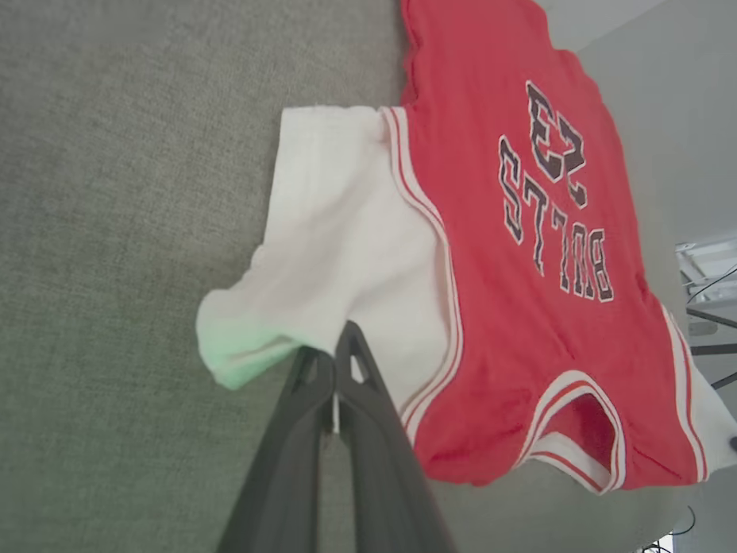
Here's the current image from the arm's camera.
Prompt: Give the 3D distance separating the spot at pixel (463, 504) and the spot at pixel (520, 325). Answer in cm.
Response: Estimated: 11.2 centimeters.

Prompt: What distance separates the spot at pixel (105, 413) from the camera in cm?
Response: 12.5 centimeters.

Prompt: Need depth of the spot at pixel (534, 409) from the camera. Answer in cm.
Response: It's roughly 23.5 centimeters from the lens.

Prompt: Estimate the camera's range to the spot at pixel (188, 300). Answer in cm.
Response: 14.3 centimeters or so.

